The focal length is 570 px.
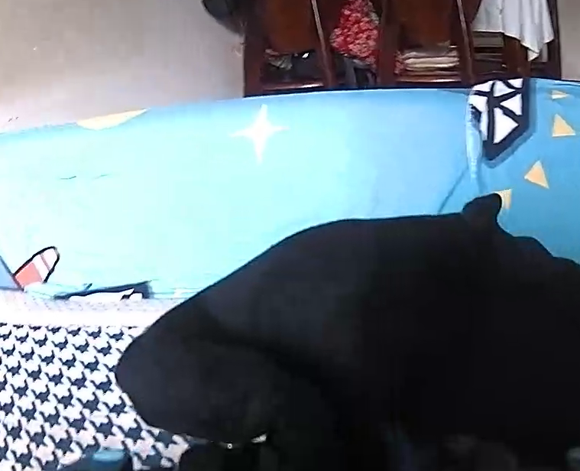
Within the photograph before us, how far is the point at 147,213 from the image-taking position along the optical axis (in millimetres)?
532

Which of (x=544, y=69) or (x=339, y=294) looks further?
(x=544, y=69)

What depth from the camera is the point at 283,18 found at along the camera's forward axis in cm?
171.3

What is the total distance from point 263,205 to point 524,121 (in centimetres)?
23.6

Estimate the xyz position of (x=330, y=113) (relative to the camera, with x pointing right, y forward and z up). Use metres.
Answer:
(0.034, 0.484, 0.106)

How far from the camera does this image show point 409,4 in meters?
1.61

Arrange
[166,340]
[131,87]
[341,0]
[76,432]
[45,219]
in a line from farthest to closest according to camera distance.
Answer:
1. [341,0]
2. [131,87]
3. [45,219]
4. [76,432]
5. [166,340]

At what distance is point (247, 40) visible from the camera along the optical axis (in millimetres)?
1814

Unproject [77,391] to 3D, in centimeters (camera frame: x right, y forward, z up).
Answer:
(-17.1, 41.9, -12.0)

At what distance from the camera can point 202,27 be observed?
1.76 meters

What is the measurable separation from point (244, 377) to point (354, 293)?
3.9cm

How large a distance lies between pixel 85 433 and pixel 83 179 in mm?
267

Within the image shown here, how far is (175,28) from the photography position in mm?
1637

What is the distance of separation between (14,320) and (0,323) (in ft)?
0.06

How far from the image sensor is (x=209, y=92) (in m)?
1.83

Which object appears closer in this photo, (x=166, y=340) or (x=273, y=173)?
(x=166, y=340)

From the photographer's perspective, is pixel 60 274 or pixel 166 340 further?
pixel 60 274

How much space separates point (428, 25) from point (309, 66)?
0.42 meters

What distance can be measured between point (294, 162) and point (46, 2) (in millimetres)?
1044

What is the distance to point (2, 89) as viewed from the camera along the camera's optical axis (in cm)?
111.3

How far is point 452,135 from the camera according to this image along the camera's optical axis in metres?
0.45

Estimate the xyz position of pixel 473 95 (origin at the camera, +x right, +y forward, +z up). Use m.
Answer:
(0.154, 0.460, 0.122)

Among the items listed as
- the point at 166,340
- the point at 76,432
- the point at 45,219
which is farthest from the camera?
the point at 45,219
